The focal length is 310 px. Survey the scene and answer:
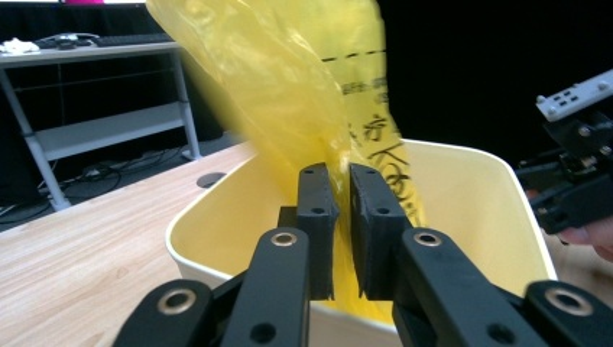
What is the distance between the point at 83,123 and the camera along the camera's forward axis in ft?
5.316

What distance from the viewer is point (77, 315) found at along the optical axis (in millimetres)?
268

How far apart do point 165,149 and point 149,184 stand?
1.868 meters

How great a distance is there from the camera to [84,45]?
1281mm

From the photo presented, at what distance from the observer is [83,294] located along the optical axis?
28.9 cm

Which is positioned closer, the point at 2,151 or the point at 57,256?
the point at 57,256

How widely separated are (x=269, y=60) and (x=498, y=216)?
0.165m

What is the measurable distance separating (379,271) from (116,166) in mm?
2207

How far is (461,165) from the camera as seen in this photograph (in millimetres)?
218

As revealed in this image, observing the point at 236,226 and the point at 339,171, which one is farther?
the point at 236,226

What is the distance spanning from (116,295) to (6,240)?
18.6 centimetres

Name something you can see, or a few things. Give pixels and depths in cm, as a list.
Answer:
- bin (463, 188): 22.2 cm

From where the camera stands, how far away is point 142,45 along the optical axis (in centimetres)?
134.3

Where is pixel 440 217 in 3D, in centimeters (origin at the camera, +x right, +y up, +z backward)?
(10.2, -3.3, -23.9)

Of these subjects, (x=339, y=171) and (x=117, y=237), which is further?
(x=117, y=237)

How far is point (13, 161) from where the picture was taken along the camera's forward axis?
1498 mm

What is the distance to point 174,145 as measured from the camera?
218.1 centimetres

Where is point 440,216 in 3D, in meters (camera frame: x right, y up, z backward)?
(0.102, -0.032, -0.239)
